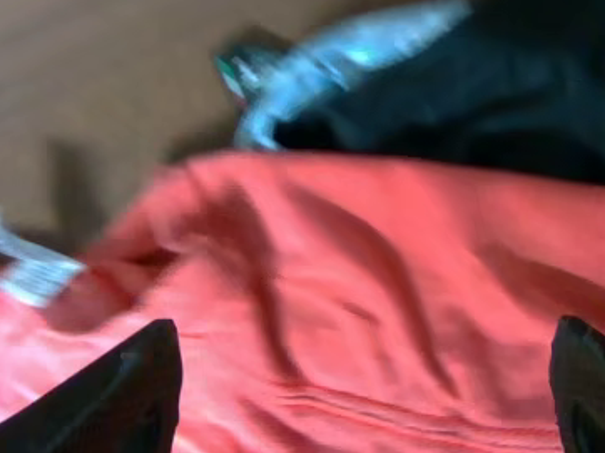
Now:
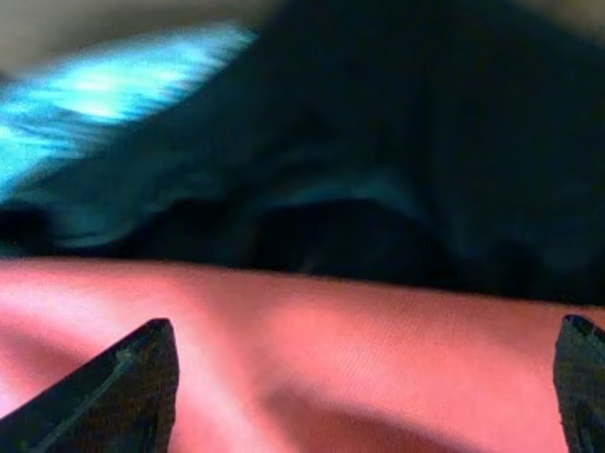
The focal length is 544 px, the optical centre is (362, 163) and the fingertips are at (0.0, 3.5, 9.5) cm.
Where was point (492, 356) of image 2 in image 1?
out of view
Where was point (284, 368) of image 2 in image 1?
[495, 230]
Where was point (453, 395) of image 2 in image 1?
out of view
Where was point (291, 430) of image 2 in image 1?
[499, 271]
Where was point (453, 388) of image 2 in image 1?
out of view
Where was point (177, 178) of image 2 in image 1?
[414, 111]
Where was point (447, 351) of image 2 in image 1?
out of view
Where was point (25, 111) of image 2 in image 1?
[308, 61]
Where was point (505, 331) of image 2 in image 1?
out of view
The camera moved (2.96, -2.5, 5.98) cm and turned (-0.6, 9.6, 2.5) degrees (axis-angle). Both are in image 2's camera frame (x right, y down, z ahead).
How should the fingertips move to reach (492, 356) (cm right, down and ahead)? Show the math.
In image 1: out of view, so can't triangulate
Depth ≈ 10.3 cm
Right of the camera = (x − centre x) × depth ÷ focal length = (492 − 362) × 10.3 ÷ 544 = 2.5 cm
Down from the camera = (y − centre y) × depth ÷ focal length = (356 − 163) × 10.3 ÷ 544 = 3.7 cm
Offset = (right, down, depth) − fingertips = (2.5, 3.7, 10.3) − (0.0, 3.5, 9.5) = (2.5, 0.2, 0.8) cm
Would closing now pinch that exact spot? maybe
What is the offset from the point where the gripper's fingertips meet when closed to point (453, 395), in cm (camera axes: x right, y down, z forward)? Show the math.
In image 1: out of view, so can't triangulate
Depth ≈ 10.2 cm
Right of the camera = (x − centre x) × depth ÷ focal length = (453 − 362) × 10.2 ÷ 544 = 1.7 cm
Down from the camera = (y − centre y) × depth ÷ focal length = (395 − 163) × 10.2 ÷ 544 = 4.3 cm
Offset = (right, down, depth) − fingertips = (1.7, 4.3, 10.2) − (0.0, 3.5, 9.5) = (1.7, 0.8, 0.7) cm
Would closing now pinch that exact spot? maybe
